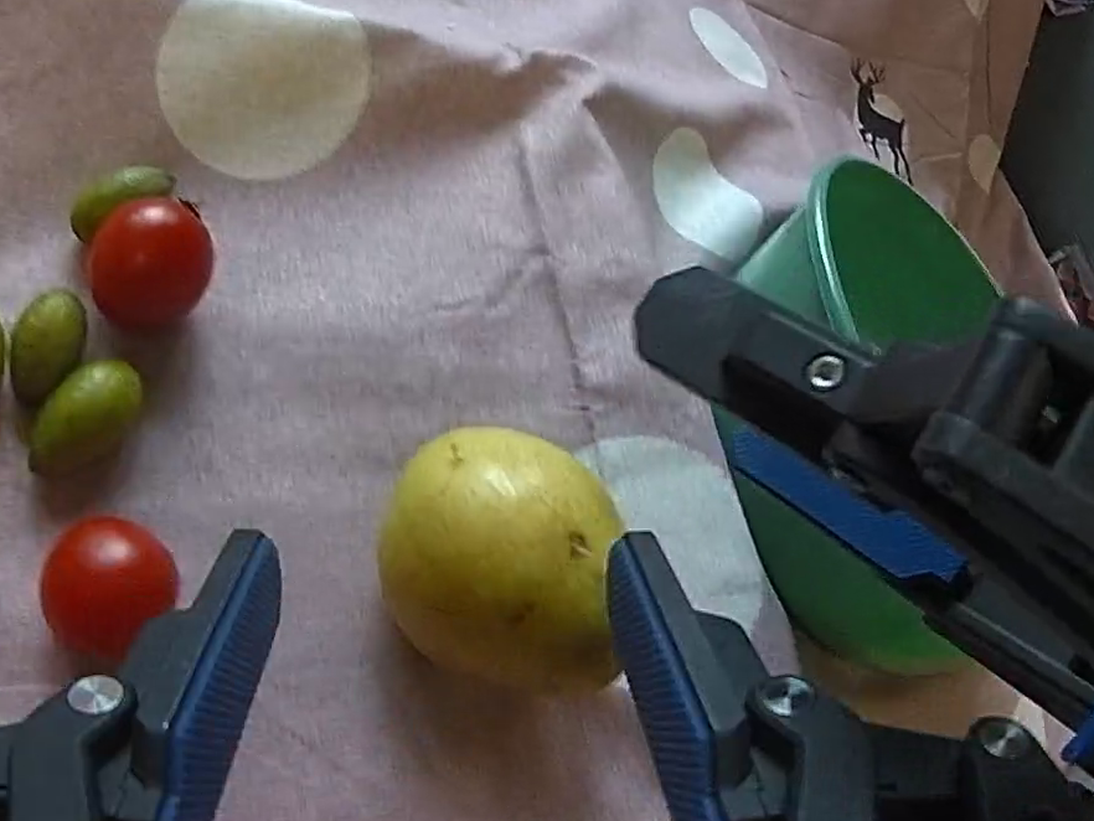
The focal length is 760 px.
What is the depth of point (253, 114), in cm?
21.3
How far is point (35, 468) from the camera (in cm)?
14.6
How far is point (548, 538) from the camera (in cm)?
13.9
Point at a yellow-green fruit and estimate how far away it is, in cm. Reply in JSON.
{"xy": [498, 540], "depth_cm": 13.9}
